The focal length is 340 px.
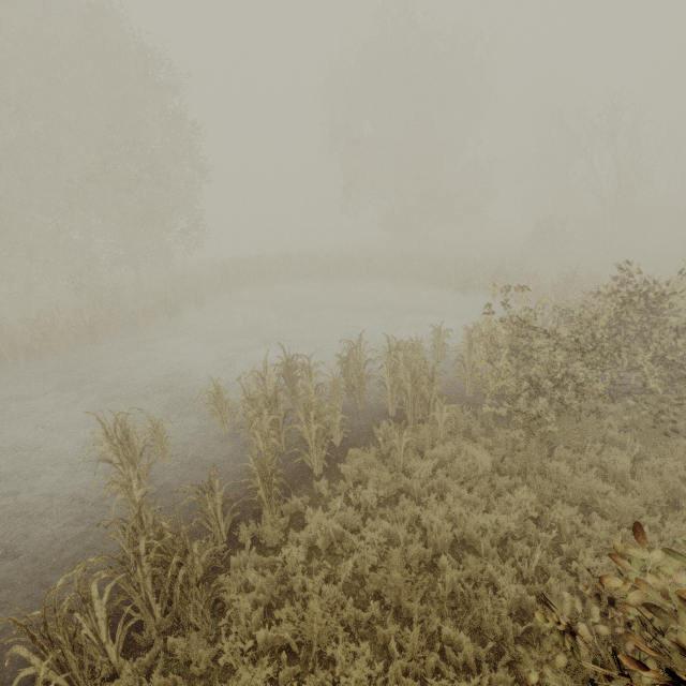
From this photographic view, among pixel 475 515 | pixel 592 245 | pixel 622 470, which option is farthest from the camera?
pixel 592 245

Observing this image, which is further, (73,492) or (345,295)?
(345,295)

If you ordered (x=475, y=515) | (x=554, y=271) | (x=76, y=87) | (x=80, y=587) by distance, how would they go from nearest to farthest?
(x=80, y=587), (x=475, y=515), (x=76, y=87), (x=554, y=271)

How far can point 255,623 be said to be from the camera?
14.5 feet

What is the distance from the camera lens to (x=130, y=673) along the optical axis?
4.09 m

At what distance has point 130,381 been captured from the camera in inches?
469

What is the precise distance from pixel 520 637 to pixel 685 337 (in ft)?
25.1

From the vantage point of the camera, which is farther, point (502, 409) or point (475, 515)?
point (502, 409)

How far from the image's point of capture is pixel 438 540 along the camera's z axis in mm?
5309

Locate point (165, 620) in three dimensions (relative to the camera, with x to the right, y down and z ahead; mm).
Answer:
(-2382, 3720, 4605)

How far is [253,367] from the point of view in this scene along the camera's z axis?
12359 mm

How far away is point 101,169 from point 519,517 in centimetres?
2119

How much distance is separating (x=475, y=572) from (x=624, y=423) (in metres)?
5.38

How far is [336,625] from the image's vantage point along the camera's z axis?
14.2 feet

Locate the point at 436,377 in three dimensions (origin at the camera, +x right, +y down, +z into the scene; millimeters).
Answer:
(2112, 784, 7723)

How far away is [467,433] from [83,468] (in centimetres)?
893

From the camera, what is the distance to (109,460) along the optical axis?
644 cm

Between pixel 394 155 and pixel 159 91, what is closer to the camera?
pixel 159 91

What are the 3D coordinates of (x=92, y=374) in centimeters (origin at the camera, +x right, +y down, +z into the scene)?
(-917, 116, 1257)

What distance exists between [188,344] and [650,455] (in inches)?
603
